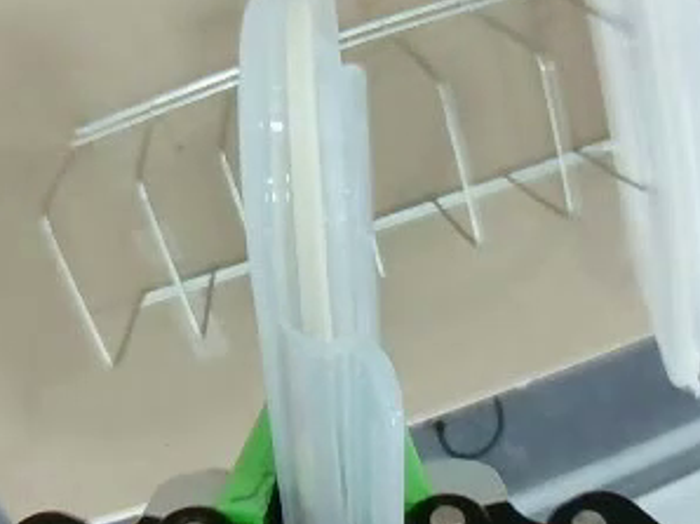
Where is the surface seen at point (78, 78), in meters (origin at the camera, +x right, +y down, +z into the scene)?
(-0.123, -0.082, 0.369)

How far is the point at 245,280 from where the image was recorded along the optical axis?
418 mm

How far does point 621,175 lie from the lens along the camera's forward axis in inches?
16.53

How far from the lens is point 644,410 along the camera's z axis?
1.612 metres

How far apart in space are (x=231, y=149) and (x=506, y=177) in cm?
13.3

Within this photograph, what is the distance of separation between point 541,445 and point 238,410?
50.06 inches

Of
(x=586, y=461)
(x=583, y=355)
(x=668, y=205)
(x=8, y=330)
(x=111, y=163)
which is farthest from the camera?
(x=586, y=461)

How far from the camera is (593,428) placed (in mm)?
1613

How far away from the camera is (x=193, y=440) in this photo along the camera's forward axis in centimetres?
45.3

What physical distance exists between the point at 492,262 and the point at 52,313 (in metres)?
0.224

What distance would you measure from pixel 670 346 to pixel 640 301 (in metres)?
0.168

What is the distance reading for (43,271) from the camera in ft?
1.325

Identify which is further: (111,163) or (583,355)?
(583,355)

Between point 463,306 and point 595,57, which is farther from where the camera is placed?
point 463,306

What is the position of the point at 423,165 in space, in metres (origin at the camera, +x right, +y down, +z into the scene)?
(0.035, -0.046, 0.406)

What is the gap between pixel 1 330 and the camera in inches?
16.29

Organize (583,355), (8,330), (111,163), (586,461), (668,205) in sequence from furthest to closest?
1. (586,461)
2. (583,355)
3. (8,330)
4. (111,163)
5. (668,205)

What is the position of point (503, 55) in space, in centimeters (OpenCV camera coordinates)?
(7.2, -9.7, 39.0)

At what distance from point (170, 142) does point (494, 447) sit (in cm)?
132.8

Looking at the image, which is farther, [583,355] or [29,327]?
[583,355]

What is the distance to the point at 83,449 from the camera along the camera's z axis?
447mm

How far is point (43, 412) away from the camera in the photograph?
17.12 inches

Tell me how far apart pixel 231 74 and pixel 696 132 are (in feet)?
0.696
